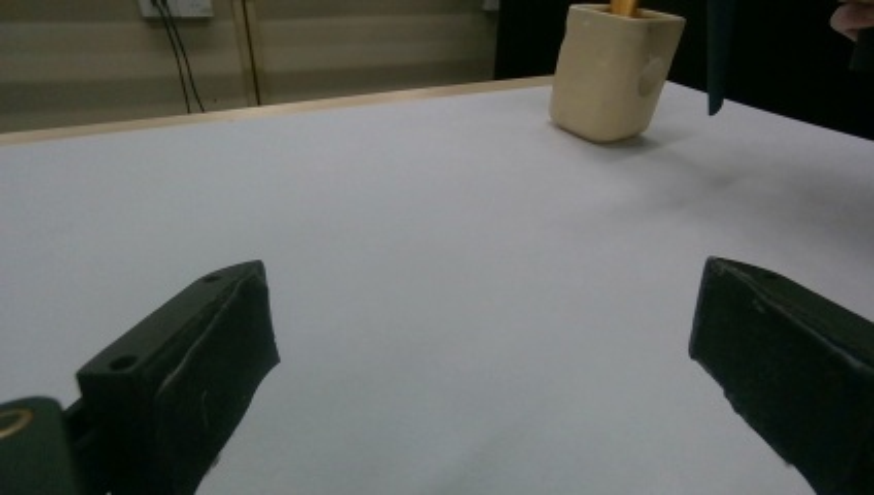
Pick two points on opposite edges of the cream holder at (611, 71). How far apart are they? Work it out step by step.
Physical span ≈ 10.1 cm
Opposite edges: (559, 53), (662, 87)
Apparent span = sqrt((662 - 559)^2 + (87 - 53)^2) = 108 px
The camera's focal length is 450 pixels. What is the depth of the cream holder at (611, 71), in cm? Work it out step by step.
Distance = focal length * physical span / apparent span = 450 * 10.1 / 108 = 42.1 cm
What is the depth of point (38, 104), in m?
1.144
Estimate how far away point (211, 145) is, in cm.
36.1
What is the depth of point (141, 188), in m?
0.299
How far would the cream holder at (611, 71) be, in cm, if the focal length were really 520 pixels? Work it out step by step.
Distance = focal length * physical span / apparent span = 520 * 10.1 / 108 = 48.6 cm
